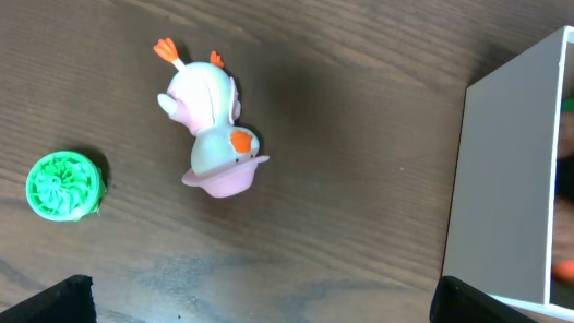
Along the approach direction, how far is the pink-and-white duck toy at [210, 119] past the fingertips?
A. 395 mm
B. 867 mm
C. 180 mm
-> C. 180 mm
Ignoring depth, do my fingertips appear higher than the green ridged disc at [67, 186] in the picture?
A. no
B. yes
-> A. no
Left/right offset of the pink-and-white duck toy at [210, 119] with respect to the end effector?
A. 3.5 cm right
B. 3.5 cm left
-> B. 3.5 cm left
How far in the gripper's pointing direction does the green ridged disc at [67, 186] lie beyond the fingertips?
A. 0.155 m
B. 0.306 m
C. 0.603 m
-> A. 0.155 m
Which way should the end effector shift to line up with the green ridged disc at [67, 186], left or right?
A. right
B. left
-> B. left
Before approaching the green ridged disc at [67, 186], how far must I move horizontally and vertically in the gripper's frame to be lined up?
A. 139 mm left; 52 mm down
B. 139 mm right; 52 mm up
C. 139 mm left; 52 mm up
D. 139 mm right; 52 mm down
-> A. 139 mm left; 52 mm down
